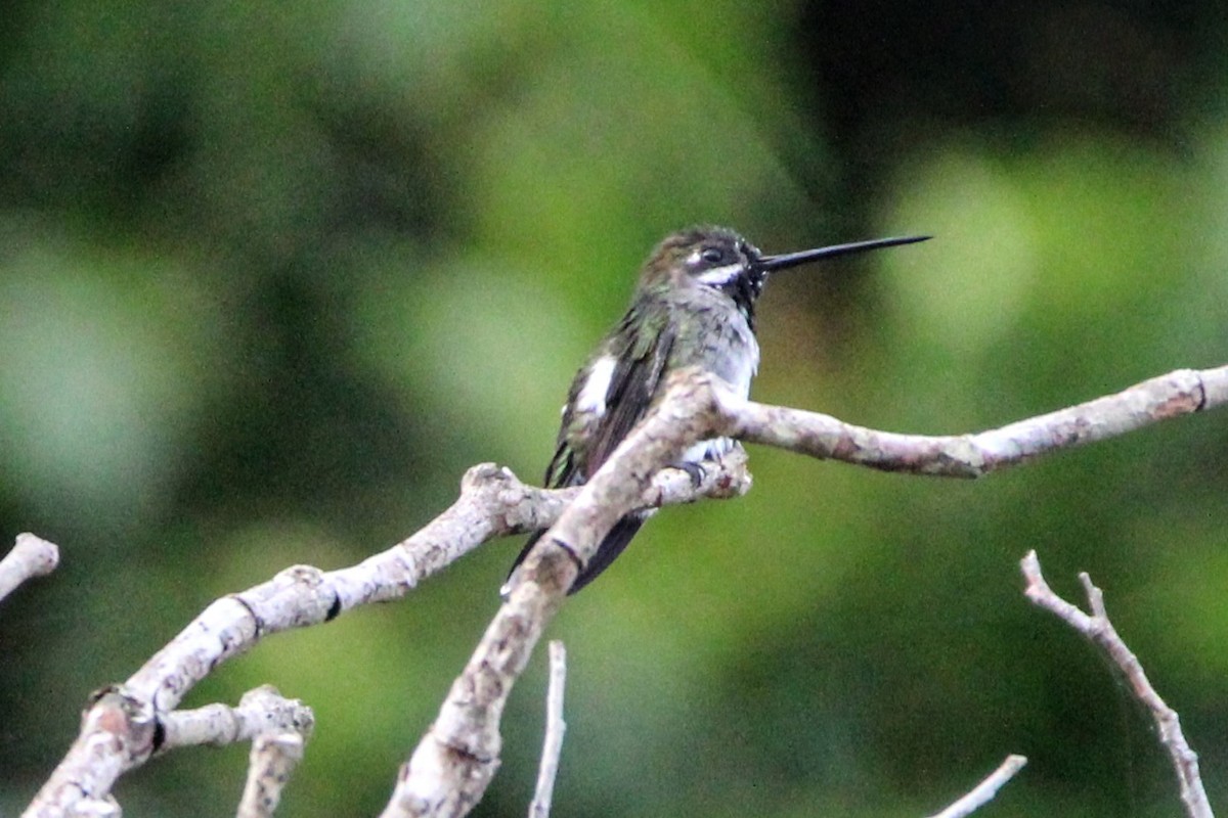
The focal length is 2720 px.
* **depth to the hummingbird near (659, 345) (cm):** 50.6
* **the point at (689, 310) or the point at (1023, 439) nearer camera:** point at (1023, 439)
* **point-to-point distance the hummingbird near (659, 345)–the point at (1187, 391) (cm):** 20.4
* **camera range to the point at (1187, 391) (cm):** 31.1
